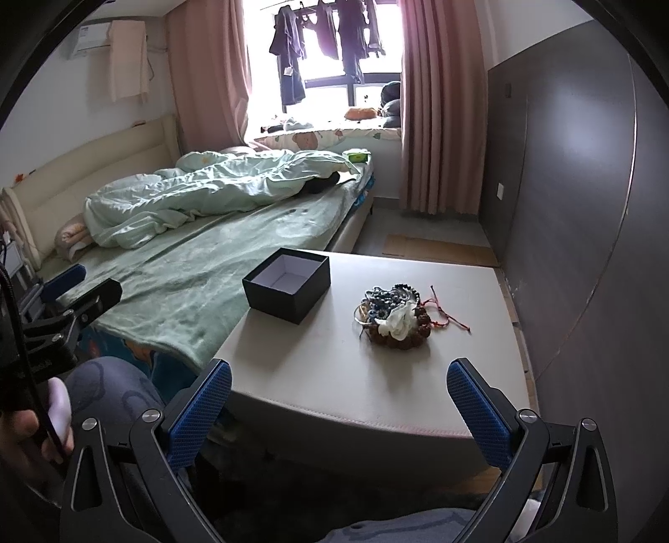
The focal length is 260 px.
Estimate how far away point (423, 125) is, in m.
1.352
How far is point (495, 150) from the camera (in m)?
1.216
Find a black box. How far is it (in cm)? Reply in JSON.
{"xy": [277, 295], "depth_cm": 37.3}
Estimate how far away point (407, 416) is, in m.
0.257
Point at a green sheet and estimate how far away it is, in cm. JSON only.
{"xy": [182, 302], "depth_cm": 45.4}
